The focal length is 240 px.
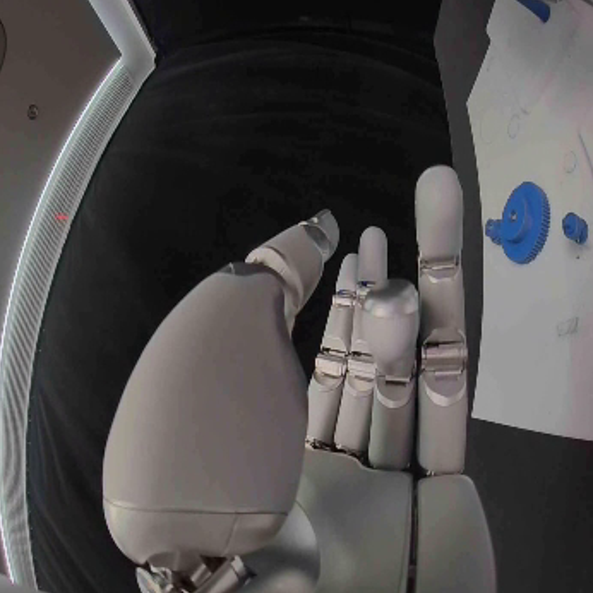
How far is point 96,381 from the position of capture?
0.625 meters

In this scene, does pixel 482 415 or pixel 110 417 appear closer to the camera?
pixel 482 415

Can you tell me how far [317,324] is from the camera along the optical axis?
0.559 m

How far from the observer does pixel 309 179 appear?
0.643 metres

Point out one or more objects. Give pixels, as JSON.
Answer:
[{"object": "gear", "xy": [520, 223]}]

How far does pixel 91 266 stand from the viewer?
0.729 m

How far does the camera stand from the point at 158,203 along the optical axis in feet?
2.360

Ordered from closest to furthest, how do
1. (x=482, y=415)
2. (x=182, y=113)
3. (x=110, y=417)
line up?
(x=482, y=415)
(x=110, y=417)
(x=182, y=113)

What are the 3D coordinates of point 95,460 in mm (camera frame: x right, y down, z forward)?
(-734, 469, 567)

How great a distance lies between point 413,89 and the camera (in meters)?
0.670

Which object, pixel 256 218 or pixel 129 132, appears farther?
pixel 129 132

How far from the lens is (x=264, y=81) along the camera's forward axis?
76.0 cm

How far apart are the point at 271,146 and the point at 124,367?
0.744 metres

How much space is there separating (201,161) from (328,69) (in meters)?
0.548

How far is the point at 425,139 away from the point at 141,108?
1276 millimetres

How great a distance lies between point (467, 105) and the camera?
0.968ft

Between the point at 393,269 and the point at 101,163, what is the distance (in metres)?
1.351

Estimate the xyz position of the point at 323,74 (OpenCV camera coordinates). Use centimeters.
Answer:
(10.3, -66.5, 72.8)
